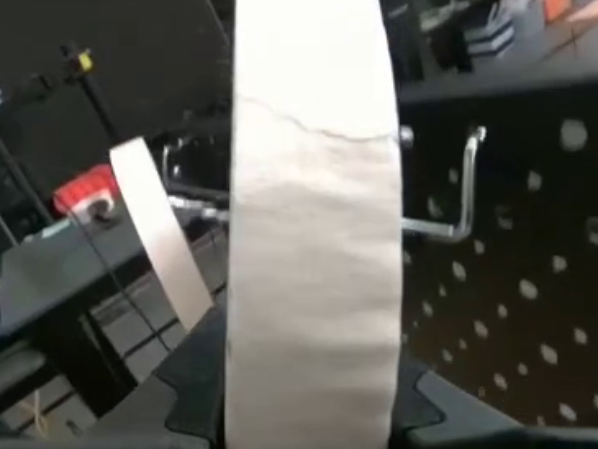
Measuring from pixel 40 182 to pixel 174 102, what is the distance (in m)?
0.988

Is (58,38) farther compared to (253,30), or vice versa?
(58,38)

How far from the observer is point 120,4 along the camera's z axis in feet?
10.167

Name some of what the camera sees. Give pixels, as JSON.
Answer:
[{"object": "bare metal hook", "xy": [469, 192]}]

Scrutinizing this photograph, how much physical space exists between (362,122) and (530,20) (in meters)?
4.307

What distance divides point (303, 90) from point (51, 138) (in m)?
3.102

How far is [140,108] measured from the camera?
3.221 meters

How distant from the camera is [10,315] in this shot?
926 mm

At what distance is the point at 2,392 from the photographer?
91.3 centimetres

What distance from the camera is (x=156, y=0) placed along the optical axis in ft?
10.487

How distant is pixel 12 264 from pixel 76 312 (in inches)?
17.75

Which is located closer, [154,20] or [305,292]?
[305,292]

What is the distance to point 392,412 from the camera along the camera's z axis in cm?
6.6

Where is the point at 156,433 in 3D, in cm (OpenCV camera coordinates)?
(-1.6, 2.3, 5.7)

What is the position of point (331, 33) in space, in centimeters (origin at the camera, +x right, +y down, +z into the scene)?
(0.4, -2.6, 7.4)

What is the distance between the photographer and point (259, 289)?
6.4cm

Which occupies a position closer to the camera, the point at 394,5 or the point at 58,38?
the point at 394,5

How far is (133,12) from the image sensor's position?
3139mm
